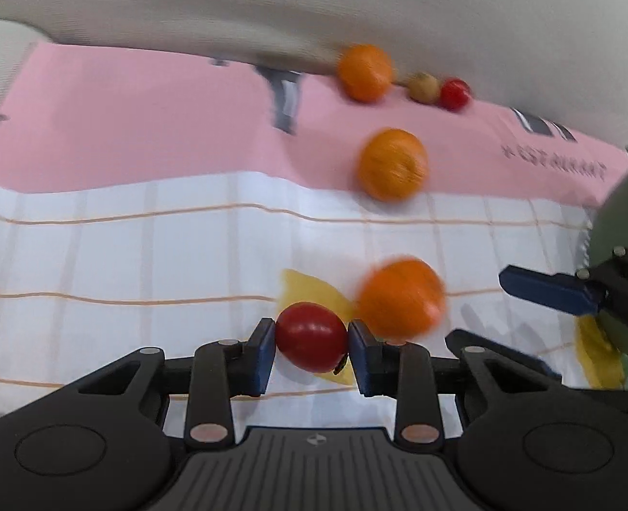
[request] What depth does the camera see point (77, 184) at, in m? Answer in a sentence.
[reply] From where the picture was taken, point (77, 184) is about 0.176 meters away.
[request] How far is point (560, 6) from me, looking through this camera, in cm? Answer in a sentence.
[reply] The z-distance from the camera to point (560, 6) is 21.3 centimeters.
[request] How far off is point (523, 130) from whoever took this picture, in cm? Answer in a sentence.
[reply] The estimated depth of point (523, 130) from the camera is 28.7 centimeters.
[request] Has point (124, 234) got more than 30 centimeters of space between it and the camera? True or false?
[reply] false
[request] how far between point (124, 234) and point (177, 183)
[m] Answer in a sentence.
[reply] Going straight from point (124, 234) to point (177, 183) covers 0.040 meters.
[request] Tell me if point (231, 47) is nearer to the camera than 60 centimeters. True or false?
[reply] true
